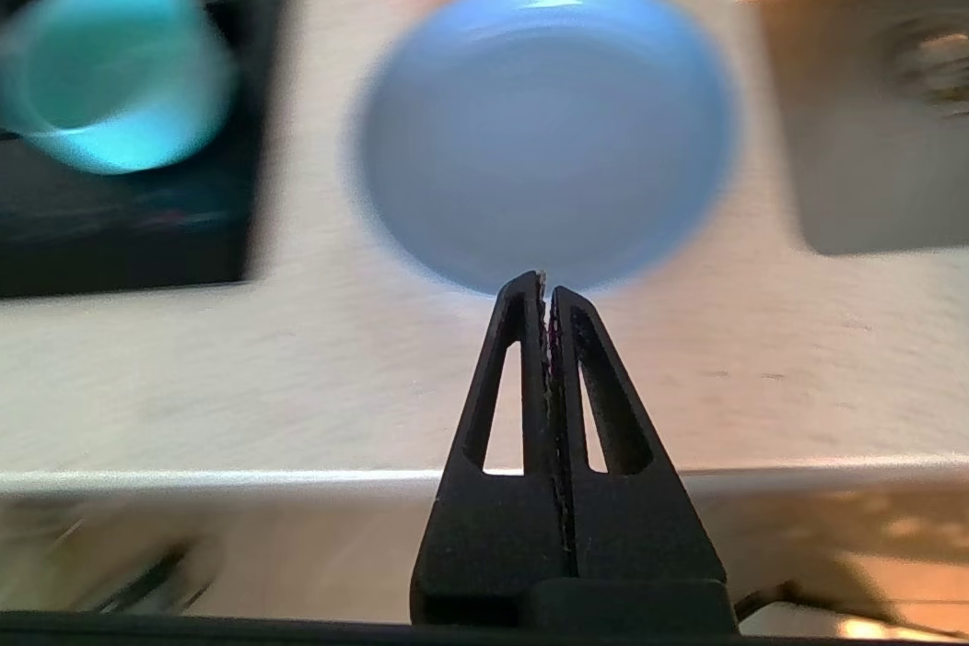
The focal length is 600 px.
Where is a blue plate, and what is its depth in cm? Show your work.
Location: (548, 128)
Edge pixels: (358, 144), (733, 125)
Span in the image = sqrt((733 - 358)^2 + (144 - 125)^2) = 375 px
Real span ≈ 19.0 cm
Distance = focal length * real span / span in the image = 600 * 19.0 / 375 = 30.4 cm
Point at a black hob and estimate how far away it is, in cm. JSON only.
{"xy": [12, 225], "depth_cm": 34.4}
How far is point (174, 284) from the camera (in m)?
0.318
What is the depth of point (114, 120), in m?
0.308
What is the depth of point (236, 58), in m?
0.364
